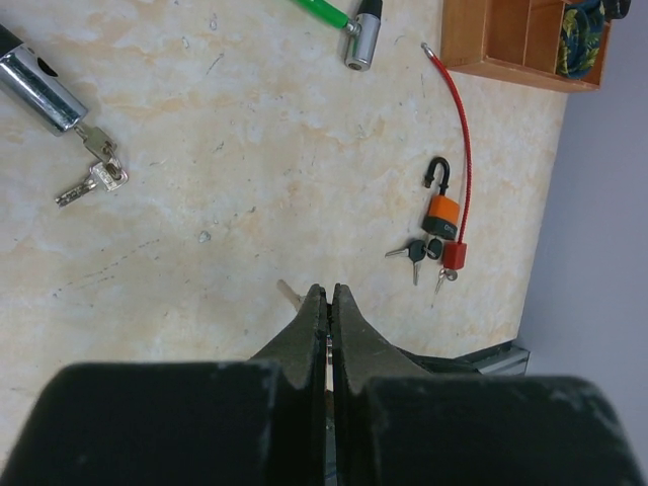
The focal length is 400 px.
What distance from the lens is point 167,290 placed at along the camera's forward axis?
0.28 m

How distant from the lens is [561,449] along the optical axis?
0.097 feet

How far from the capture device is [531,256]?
26.23 inches

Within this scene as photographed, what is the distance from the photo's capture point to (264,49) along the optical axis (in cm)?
28.8

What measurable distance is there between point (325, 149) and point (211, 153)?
104mm

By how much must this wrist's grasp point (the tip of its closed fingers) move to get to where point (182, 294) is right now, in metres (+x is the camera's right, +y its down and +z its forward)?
(-0.107, 0.017, 0.136)

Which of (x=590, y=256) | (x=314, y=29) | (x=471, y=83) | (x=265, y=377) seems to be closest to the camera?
(x=265, y=377)

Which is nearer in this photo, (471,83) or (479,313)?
(471,83)

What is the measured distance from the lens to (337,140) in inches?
13.76

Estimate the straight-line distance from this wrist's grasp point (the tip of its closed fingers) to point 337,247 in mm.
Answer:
227

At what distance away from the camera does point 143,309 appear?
269 millimetres

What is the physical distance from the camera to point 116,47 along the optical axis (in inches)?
9.02

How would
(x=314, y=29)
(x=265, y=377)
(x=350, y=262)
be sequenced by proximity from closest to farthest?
(x=265, y=377), (x=314, y=29), (x=350, y=262)

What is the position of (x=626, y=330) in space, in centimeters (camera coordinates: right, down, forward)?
(47.0, 13.8, 61.9)

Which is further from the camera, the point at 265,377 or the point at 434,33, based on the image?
the point at 434,33

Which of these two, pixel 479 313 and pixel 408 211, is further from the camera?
pixel 479 313

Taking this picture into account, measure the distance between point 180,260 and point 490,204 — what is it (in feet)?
1.40

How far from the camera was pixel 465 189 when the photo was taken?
1.625 feet

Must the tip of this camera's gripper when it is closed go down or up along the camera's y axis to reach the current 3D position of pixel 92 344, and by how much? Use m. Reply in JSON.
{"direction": "down", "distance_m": 0.046}

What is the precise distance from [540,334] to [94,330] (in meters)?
0.71

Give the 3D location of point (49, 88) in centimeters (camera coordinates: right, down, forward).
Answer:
(-14.0, -7.7, 19.5)

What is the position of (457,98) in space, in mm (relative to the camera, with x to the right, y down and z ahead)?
(144, -163, 442)

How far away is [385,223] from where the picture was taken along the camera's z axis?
41.0 cm

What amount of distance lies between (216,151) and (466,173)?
1.072 ft

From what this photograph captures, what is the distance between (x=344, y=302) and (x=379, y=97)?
11.70 inches

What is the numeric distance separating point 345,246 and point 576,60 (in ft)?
1.39

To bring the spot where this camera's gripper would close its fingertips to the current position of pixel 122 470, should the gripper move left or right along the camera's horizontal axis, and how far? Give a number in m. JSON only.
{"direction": "left", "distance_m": 0.016}
